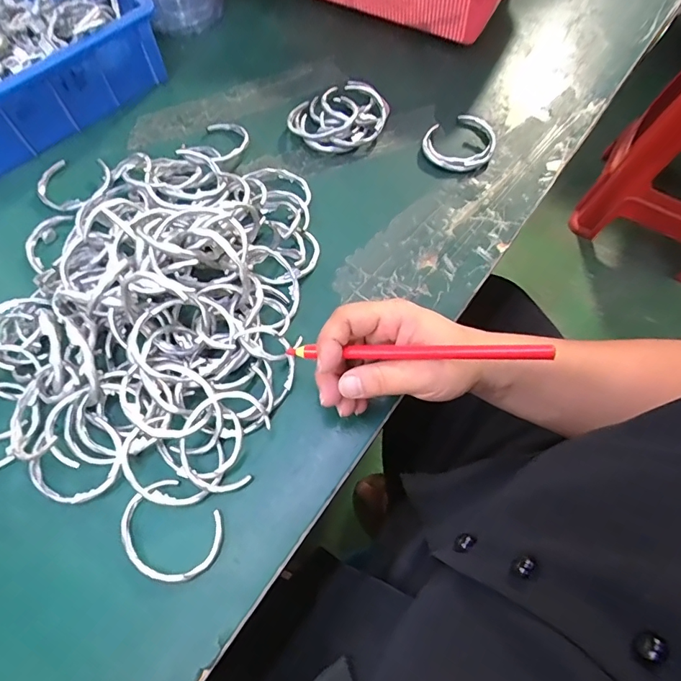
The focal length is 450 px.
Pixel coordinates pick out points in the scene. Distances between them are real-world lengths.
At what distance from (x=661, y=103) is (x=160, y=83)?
2010mm

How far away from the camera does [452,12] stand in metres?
0.446

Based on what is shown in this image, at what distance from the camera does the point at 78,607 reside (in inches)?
11.30

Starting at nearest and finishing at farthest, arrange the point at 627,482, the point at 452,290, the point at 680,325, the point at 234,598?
the point at 627,482
the point at 234,598
the point at 452,290
the point at 680,325

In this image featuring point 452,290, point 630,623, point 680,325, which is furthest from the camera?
point 680,325

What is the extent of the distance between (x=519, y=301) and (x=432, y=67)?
28.6 centimetres

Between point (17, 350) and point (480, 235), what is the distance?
0.380 meters

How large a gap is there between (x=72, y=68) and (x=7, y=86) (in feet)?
0.178

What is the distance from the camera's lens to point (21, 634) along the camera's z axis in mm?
284

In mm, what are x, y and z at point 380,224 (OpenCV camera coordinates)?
(35, -103, 402)

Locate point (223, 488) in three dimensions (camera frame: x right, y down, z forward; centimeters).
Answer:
(-7.9, 10.0, 30.6)

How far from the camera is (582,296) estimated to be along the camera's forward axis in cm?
121.0

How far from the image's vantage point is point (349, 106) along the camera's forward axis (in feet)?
1.409

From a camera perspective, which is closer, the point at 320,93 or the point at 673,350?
the point at 673,350

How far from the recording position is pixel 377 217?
40.5 cm

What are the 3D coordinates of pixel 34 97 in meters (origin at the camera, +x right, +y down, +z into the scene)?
(-0.267, -0.212, 0.395)

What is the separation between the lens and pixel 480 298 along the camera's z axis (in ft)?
1.840

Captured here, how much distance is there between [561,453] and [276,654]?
1.077 ft

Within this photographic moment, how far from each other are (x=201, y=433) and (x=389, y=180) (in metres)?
0.276

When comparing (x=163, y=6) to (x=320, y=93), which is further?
(x=163, y=6)

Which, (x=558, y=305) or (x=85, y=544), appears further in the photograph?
(x=558, y=305)

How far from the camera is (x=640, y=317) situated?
1183 millimetres

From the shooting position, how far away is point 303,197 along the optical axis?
40.4 cm
